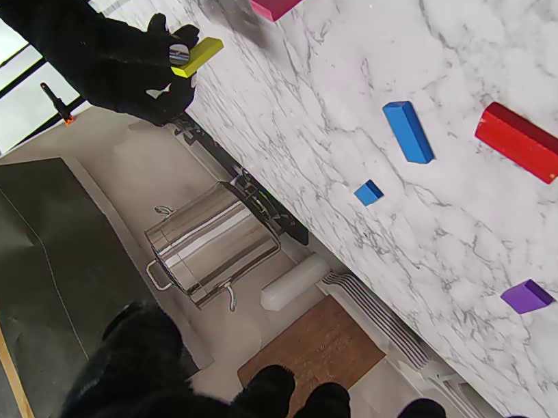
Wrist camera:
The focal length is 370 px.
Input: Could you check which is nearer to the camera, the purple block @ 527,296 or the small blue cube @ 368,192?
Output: The purple block
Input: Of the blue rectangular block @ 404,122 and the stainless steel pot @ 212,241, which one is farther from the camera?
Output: The stainless steel pot
